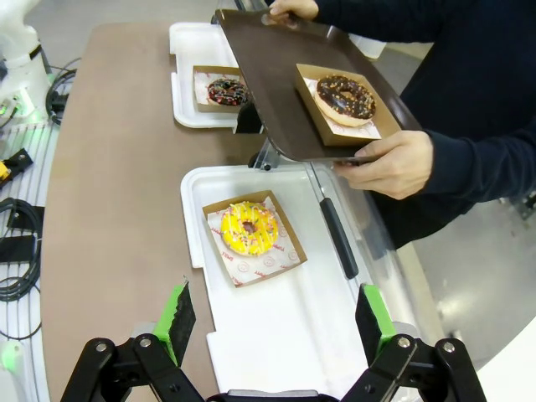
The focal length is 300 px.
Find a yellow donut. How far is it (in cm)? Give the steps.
Pixel: (248, 224)
Edge pixels: (221, 229), (277, 229)
Size in the image = 277 - 221 = 56 px
Actual size: about 9.3 cm
Depth = focal length * actual size / size in the image = 300 * 9.3 / 56 = 49.8 cm
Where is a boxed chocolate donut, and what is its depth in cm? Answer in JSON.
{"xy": [337, 134], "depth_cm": 36.7}
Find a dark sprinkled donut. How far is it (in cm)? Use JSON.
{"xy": [347, 96], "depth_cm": 40.0}
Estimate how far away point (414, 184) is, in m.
0.340
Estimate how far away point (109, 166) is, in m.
0.505
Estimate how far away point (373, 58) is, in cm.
298.2
